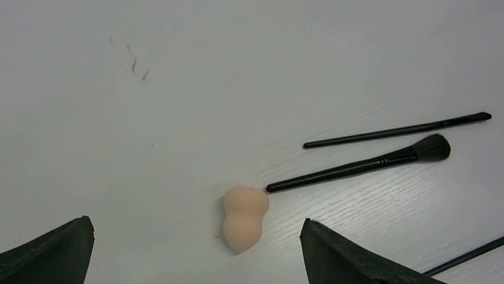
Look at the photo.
To line the sponge at (243, 219) up horizontally with the black brush at (358, 166) in the image, which way should it not slide, left or right? left
To move the black brush at (358, 166) closer to the middle of the picture, which way would it have to go, right or left? left
A robot computes the horizontal offset from the sponge at (243, 219) to the thin pencil at (395, 130) in image pixels, with x increasing rightward. Is that offset negative or positive? positive
